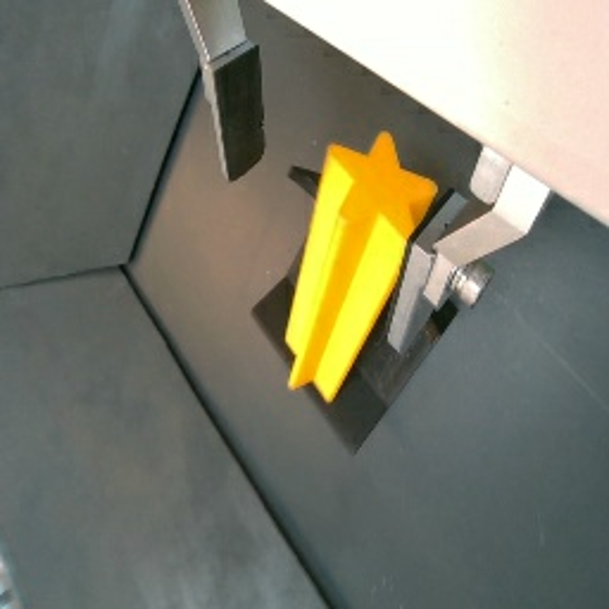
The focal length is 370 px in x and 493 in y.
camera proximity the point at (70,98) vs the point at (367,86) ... point at (367,86)
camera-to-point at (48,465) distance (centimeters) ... 36.8
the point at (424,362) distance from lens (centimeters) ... 28.1
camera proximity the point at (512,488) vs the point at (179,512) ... point at (512,488)
